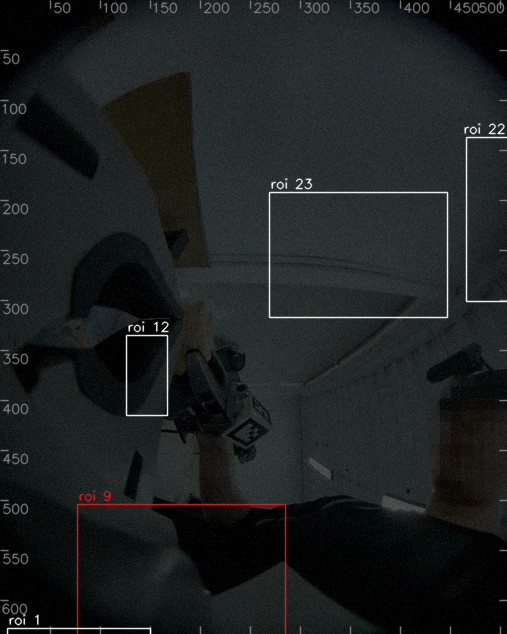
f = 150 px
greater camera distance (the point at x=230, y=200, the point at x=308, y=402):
The point at x=308, y=402
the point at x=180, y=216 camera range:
38.2 cm
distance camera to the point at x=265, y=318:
131.5 cm
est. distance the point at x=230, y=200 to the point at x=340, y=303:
116.5 cm
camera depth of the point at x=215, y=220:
43.2 cm
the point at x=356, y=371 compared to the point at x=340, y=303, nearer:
The point at x=340, y=303
